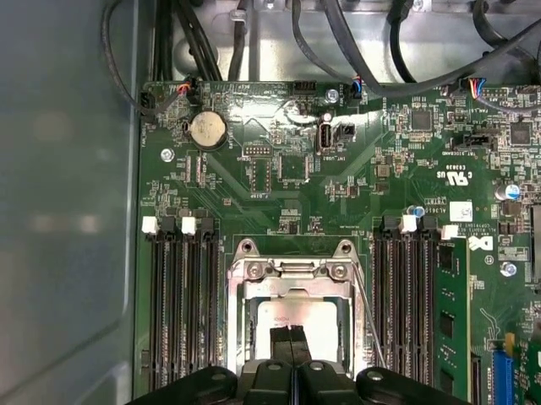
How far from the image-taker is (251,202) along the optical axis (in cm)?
19.1

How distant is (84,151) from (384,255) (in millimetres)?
157

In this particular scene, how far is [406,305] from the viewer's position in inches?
7.26

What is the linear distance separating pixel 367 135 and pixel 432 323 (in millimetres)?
111

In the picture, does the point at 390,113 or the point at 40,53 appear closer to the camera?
the point at 40,53

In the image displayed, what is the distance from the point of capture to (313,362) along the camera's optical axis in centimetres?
11.2

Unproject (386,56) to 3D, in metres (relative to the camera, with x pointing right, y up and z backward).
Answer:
(0.074, 0.094, -0.208)

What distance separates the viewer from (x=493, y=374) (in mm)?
186

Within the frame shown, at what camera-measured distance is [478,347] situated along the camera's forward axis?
187 mm

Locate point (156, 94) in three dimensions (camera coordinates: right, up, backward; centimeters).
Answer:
(-6.5, 6.5, -19.4)

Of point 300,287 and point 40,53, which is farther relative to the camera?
point 300,287

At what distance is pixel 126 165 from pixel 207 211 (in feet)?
0.165

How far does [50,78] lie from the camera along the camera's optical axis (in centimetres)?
11.8

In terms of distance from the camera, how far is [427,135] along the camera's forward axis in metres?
0.193

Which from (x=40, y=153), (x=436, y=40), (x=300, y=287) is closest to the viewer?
(x=40, y=153)

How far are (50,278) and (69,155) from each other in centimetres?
4.7

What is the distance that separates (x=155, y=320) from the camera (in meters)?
0.184

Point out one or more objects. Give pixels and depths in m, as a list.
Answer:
- metal-framed socket [287, 272]: 0.183 m
- green memory stick [448, 321]: 0.169 m
- cpu [284, 314]: 0.179 m
